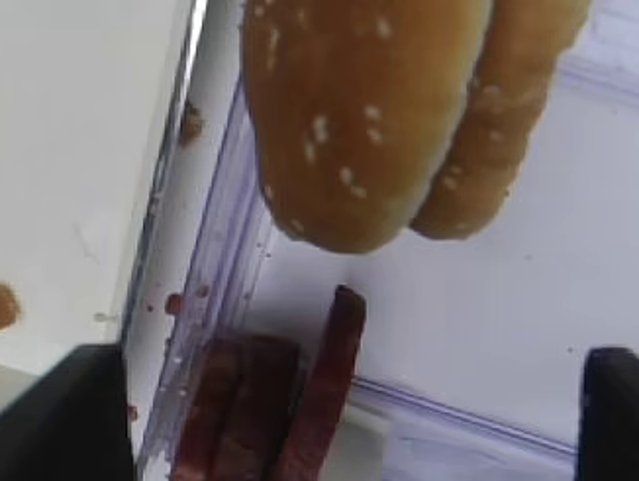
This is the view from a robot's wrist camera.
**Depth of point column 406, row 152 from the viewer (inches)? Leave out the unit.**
5.3

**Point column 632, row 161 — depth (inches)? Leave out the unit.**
9.2

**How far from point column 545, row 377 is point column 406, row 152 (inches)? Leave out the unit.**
5.9

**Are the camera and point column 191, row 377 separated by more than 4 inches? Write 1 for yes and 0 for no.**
1

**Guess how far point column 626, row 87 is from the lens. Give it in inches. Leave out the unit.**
8.8

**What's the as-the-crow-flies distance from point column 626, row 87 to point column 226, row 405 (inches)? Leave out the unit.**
4.8

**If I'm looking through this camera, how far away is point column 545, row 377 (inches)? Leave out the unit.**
10.5

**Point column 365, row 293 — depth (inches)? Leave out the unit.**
10.3

